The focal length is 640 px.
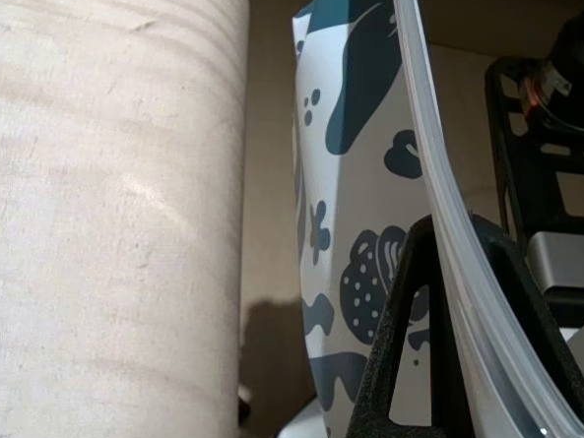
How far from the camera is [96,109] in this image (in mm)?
242

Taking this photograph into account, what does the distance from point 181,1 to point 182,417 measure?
181 millimetres

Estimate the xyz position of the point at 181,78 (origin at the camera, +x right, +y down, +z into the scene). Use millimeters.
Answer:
(-42, -54, 262)

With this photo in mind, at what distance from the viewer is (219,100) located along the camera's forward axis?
26.8cm

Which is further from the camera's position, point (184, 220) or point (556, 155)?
point (556, 155)

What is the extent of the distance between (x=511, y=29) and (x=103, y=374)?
142.1cm

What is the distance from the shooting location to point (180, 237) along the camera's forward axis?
22.1cm

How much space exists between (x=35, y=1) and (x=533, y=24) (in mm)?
1337

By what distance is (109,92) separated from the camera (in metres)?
0.248

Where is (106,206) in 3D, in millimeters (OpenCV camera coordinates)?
(-59, -4, 219)

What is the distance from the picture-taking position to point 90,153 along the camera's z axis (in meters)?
0.230

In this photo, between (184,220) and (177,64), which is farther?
(177,64)

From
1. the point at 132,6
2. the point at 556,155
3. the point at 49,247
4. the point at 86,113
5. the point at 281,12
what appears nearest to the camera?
the point at 49,247

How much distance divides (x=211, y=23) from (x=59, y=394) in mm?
173

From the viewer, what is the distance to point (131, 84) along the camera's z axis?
25.3 centimetres

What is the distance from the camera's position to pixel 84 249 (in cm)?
20.8

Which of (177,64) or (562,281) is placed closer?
(177,64)

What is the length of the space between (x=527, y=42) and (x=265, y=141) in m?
0.672

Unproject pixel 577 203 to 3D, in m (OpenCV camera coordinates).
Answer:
(0.247, -0.015, 0.527)

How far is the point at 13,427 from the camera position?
6.83 inches

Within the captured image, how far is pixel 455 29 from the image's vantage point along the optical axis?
1.446 meters

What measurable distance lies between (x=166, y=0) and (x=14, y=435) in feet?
0.612

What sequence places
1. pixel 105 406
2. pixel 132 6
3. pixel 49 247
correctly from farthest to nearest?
pixel 132 6 > pixel 49 247 > pixel 105 406
